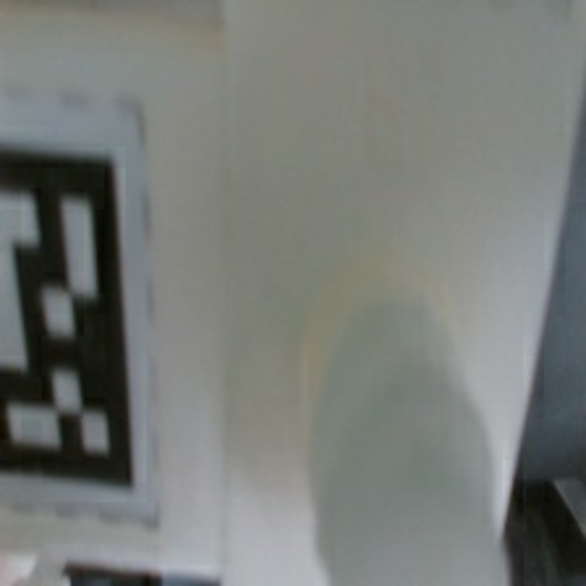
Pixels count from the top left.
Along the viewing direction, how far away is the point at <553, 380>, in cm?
About 16.6 centimetres

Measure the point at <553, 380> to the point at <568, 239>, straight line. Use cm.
About 3.6 centimetres

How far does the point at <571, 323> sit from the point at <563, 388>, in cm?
About 1.7 centimetres

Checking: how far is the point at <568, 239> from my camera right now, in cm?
About 14.9 centimetres

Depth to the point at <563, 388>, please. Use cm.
About 16.7 centimetres

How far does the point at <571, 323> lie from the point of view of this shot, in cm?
About 15.9 centimetres

